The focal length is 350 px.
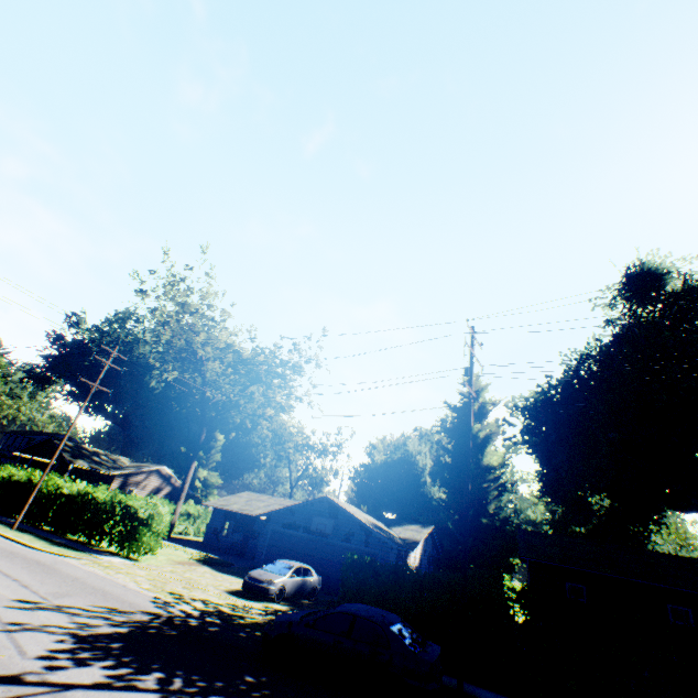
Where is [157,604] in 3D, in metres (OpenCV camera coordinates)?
(-6.64, 8.94, 12.19)

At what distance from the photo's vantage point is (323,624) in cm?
951

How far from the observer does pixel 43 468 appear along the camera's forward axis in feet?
146

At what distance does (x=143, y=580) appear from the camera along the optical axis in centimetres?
1491

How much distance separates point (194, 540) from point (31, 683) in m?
35.7

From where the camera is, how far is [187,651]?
8.98 m

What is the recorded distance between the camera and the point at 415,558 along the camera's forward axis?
1119 inches

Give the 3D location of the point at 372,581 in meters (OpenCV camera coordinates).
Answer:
(1.02, 10.07, 15.12)

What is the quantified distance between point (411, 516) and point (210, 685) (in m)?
55.8

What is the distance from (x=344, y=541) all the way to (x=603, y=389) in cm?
2416

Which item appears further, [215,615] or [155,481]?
[155,481]

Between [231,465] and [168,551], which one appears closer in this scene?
[168,551]

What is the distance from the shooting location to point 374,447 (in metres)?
71.6

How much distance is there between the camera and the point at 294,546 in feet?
83.7

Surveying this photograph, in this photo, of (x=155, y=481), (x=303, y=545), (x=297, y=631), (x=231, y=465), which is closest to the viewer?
(x=297, y=631)

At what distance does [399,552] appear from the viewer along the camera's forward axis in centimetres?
2460

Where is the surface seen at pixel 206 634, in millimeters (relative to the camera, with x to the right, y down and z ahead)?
(-4230, 8514, 10410)

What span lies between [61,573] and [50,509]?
45.8 feet

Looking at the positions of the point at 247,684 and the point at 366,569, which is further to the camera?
the point at 366,569

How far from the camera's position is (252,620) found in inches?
502

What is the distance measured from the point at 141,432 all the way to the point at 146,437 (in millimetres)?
4656

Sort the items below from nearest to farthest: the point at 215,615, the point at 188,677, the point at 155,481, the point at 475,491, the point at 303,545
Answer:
the point at 188,677, the point at 215,615, the point at 303,545, the point at 475,491, the point at 155,481

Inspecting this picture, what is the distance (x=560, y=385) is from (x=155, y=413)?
60370 mm
